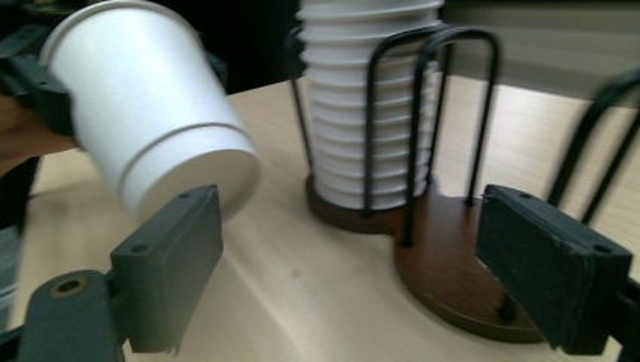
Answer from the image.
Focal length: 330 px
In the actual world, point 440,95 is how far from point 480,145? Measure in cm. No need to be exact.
4 cm
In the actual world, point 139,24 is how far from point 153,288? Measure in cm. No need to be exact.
13 cm
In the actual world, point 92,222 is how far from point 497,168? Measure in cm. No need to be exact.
36 cm
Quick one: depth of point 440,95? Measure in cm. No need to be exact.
23 cm
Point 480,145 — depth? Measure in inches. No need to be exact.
8 in
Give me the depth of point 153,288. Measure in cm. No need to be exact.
6 cm
